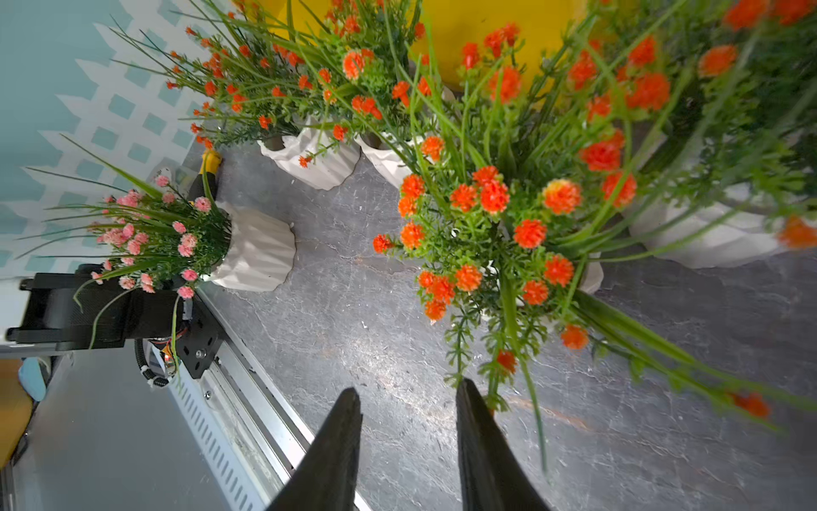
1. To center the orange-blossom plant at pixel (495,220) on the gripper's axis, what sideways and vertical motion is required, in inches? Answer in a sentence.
To center the orange-blossom plant at pixel (495,220) on the tool axis, the gripper moves 1.2 inches to the right and 2.0 inches up.
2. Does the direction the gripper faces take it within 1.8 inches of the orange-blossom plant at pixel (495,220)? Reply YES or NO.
NO
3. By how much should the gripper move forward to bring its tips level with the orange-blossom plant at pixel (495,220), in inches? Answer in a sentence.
In the pointing direction, the distance still to close between the jaws and the orange-blossom plant at pixel (495,220) is 1.2 inches.
